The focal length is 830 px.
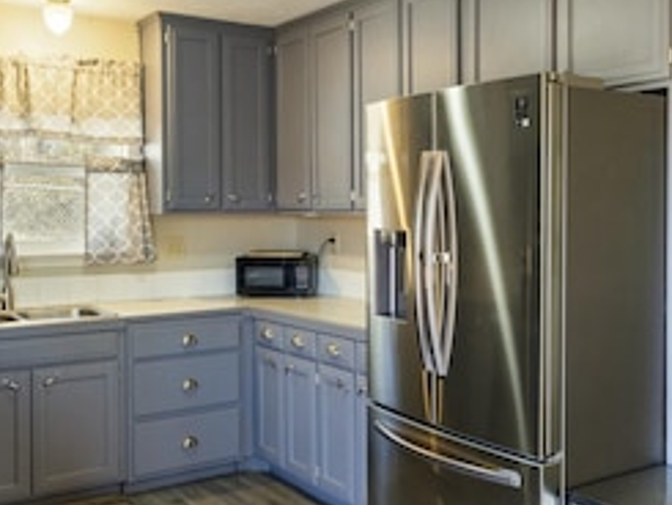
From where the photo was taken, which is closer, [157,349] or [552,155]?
[552,155]

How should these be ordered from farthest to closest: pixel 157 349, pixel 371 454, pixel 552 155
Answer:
1. pixel 157 349
2. pixel 371 454
3. pixel 552 155

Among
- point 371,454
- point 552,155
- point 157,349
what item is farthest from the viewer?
point 157,349

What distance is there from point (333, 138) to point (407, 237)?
1501 mm

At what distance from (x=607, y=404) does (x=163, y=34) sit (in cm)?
296

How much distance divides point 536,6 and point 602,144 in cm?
76

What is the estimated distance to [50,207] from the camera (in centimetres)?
428

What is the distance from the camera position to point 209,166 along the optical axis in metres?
4.41

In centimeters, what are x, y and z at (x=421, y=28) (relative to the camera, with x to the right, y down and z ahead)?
(36, -95, 345)

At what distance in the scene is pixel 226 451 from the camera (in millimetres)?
4207

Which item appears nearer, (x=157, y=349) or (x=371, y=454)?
(x=371, y=454)

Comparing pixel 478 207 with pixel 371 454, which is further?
pixel 371 454

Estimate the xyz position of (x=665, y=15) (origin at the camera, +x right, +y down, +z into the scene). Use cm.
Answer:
(100, -72, 242)

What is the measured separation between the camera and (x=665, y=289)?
8.26ft

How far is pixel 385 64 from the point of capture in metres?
3.67

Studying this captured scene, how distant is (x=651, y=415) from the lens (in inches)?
98.8

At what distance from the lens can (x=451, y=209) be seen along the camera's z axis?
2.53 meters

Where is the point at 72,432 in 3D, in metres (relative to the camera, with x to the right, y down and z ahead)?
(-1.16, 0.79, 3.81)

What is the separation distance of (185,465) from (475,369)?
2.09 m

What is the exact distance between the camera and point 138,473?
3988 mm

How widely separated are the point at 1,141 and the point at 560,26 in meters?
2.76

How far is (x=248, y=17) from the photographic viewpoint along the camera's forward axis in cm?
435

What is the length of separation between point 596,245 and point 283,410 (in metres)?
2.07
